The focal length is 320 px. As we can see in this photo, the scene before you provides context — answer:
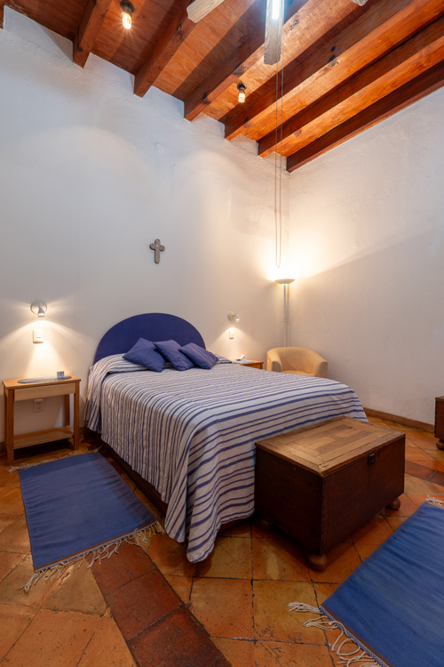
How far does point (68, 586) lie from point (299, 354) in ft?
11.9

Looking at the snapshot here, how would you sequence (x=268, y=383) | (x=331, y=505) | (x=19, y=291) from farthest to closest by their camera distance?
(x=19, y=291) > (x=268, y=383) > (x=331, y=505)

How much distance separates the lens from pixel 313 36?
9.76ft

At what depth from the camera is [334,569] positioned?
1.44 metres

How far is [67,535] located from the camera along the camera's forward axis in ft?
5.47

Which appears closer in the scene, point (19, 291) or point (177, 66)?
point (19, 291)

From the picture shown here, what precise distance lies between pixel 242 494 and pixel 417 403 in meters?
2.66

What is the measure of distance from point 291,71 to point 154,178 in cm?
185

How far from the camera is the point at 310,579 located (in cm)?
139

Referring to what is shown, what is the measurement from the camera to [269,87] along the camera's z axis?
365 centimetres

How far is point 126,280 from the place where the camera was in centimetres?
339

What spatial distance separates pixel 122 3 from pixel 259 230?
275 cm

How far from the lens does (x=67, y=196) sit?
9.93 ft

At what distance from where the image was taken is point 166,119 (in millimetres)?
3701

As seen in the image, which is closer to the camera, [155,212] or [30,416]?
[30,416]

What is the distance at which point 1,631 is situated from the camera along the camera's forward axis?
1144 millimetres

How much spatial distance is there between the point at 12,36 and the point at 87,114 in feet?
2.47

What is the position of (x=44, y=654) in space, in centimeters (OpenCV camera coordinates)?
(-60, 109, 107)

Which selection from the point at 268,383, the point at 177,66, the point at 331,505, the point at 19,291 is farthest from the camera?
the point at 177,66

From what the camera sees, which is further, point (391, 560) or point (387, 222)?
point (387, 222)

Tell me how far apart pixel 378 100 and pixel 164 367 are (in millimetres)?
3862

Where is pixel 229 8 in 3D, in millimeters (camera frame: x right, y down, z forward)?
(64, -2749, 2672)

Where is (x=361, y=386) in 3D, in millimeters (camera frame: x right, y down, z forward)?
(1750, 661, 3947)
